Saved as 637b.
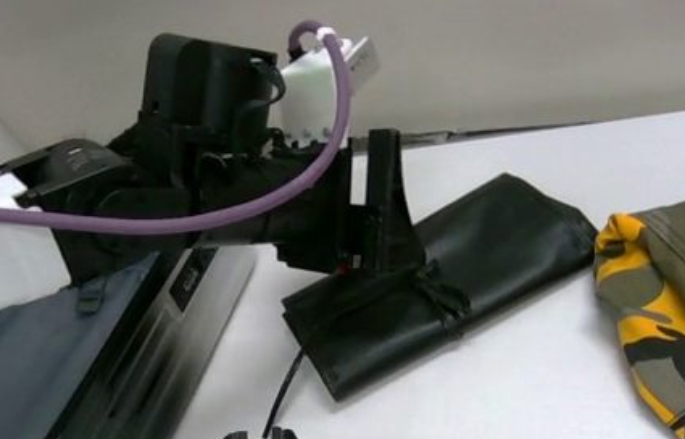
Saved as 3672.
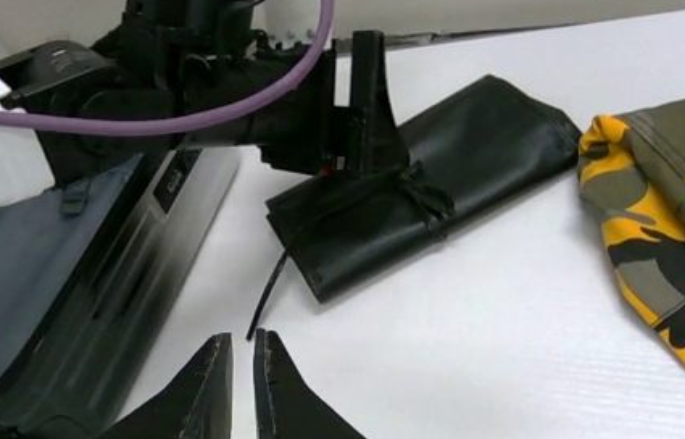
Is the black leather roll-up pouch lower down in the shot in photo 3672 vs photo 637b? no
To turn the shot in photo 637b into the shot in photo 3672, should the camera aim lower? yes
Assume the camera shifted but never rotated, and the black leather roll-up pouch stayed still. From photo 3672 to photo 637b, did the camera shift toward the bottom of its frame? no
